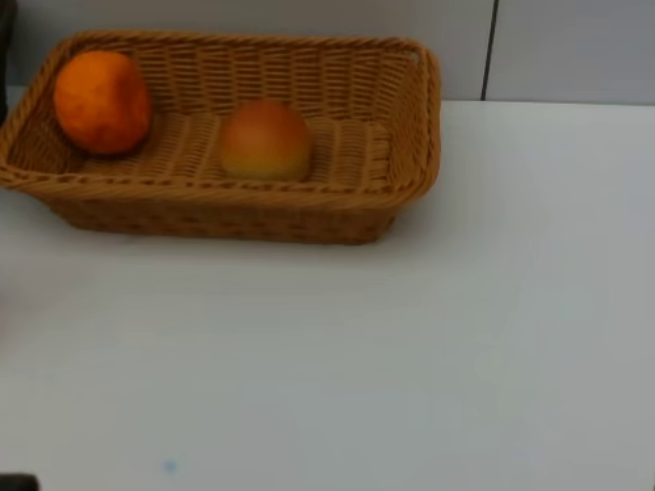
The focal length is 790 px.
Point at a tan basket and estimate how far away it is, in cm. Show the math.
Position in the image: (218, 214)
Endpoints: (0, 130), (440, 143)
Size in the image = √((440 − 0)² + (143 − 130)²) = 440 px
Actual size ≈ 29.5 cm
Distance = focal length × actual size / size in the image = 790 × 29.5 / 440 = 53.0 cm
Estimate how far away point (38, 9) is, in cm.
63.3
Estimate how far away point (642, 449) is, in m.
0.426
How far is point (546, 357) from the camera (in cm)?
47.2
